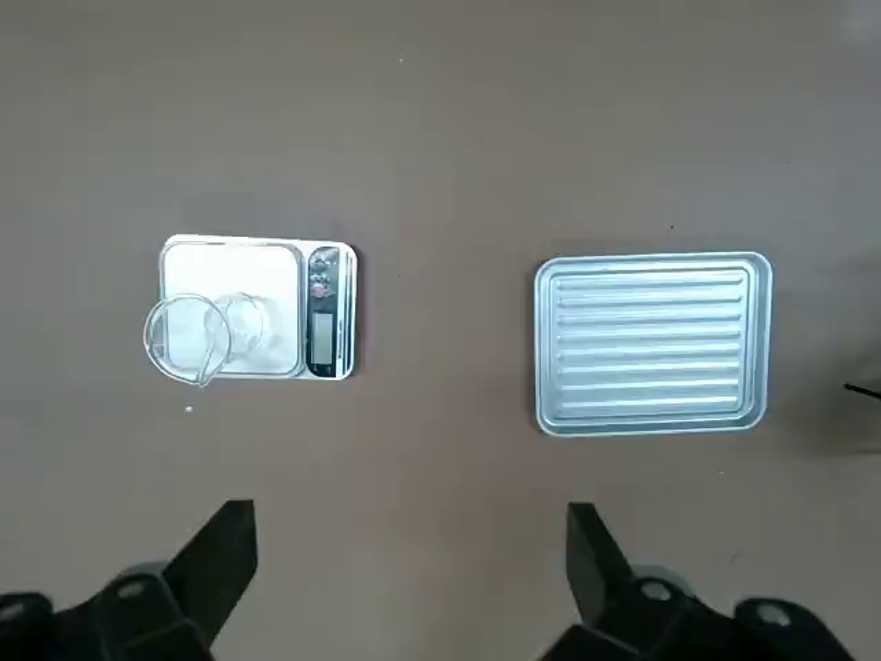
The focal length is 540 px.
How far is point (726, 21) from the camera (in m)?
0.546
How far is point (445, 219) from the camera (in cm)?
57.3
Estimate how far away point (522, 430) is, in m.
0.605
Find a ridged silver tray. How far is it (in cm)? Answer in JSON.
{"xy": [653, 340], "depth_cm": 58.9}
